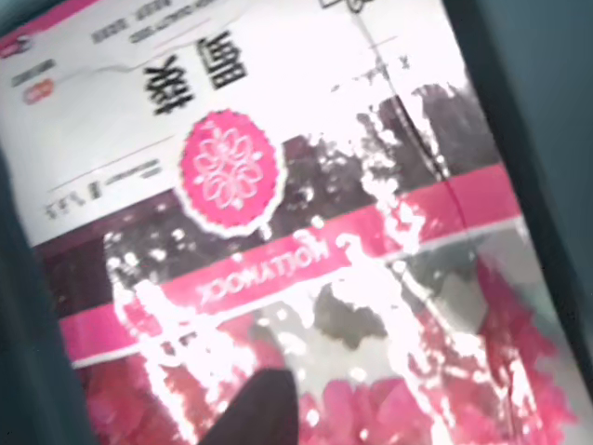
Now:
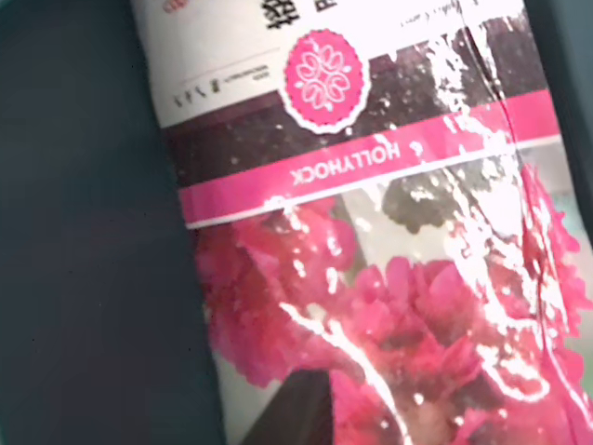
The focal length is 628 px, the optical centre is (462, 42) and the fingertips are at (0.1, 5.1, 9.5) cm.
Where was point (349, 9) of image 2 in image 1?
[252, 84]
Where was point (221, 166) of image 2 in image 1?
[109, 287]
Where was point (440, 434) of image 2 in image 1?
out of view
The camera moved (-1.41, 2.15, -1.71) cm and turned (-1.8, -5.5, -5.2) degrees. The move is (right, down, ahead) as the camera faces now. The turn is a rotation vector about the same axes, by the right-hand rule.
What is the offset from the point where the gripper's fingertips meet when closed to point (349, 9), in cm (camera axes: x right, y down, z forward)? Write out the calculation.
Match in image 1: (252, 84)
Lens distortion: small, but non-square pixels can throw off triangulation
Depth ≈ 14.9 cm
Right of the camera = (x - centre x) · depth / focal length = (349 - 462) · 14.9 / 628 = -2.7 cm
Down from the camera = (y - centre y) · depth / focal length = (9 - 42) · 14.9 / 628 = -0.8 cm
Offset = (right, down, depth) - fingertips = (-2.7, -0.8, 14.9) - (0.1, 5.1, 9.5) = (-2.8, -5.9, 5.4) cm
If I closed now, would that point be between the fingertips? no
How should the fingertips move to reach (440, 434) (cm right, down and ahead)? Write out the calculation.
Match in image 1: out of view, so can't triangulate
Depth ≈ 14.4 cm
Right of the camera ≈ -0.5 cm
Down from the camera ≈ 8.4 cm
Offset = (right, down, depth) - fingertips = (-0.5, 8.4, 14.4) - (0.1, 5.1, 9.5) = (-0.6, 3.3, 4.9) cm
If I closed now, would that point be between the fingertips? no
